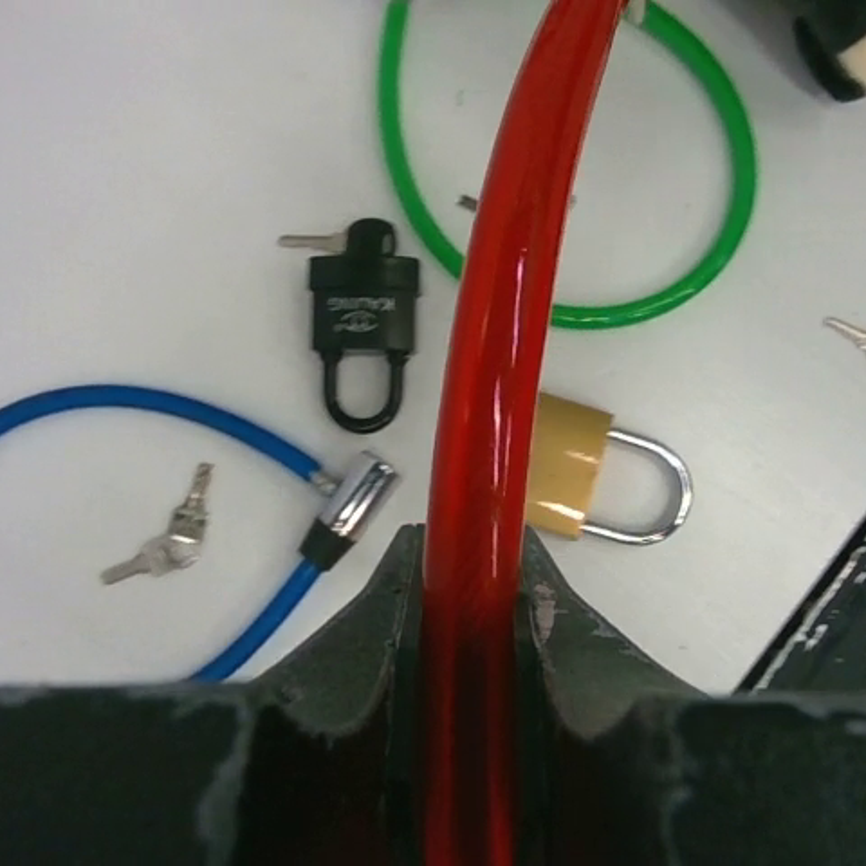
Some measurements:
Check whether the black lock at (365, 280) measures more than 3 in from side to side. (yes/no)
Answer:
no
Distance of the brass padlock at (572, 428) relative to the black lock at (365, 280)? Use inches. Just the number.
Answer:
5.0
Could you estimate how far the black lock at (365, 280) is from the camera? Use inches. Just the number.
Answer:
15.2
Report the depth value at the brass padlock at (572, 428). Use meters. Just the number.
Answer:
0.388
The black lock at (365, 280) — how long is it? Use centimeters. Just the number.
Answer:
11.3
